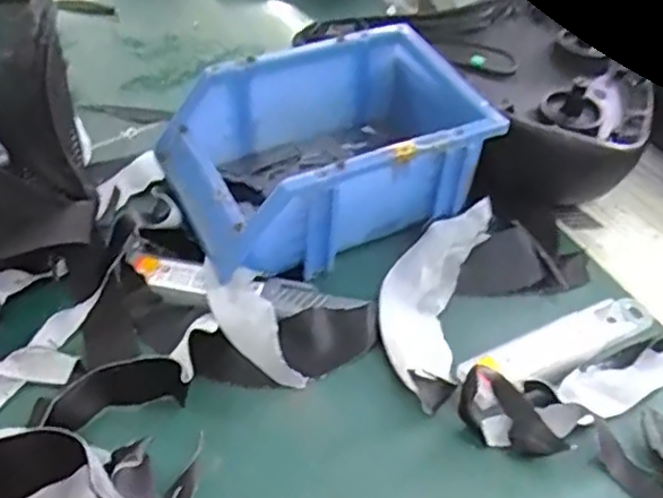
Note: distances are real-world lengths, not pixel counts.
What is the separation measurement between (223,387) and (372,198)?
13.4 centimetres

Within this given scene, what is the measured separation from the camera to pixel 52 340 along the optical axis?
37.5cm

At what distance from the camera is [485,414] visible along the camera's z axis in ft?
1.162

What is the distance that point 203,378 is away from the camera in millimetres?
365

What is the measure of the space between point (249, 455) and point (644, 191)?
0.327m

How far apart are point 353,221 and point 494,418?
133mm

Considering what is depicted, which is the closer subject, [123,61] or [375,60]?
[375,60]

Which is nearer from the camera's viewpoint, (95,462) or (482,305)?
(95,462)

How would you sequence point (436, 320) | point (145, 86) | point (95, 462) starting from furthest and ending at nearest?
1. point (145, 86)
2. point (436, 320)
3. point (95, 462)

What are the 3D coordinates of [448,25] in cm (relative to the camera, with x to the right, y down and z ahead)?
(8.7, -16.7, 52.7)

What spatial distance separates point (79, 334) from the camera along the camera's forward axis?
15.05 inches

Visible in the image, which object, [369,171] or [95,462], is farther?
[369,171]

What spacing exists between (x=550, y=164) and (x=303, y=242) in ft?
0.534

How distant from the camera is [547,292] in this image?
42.1 cm

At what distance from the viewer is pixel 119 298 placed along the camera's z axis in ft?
1.296

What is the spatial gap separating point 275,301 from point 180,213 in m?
0.080

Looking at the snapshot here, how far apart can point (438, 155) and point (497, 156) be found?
0.167 feet

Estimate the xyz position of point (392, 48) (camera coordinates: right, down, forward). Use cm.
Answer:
(4.1, -13.7, 48.1)

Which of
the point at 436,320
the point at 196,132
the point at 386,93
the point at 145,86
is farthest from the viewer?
the point at 145,86

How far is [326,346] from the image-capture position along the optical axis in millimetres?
380

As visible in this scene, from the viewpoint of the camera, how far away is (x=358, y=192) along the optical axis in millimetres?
388

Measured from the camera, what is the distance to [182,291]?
0.396 metres

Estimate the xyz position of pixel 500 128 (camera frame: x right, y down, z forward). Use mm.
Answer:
(98, -70, 409)
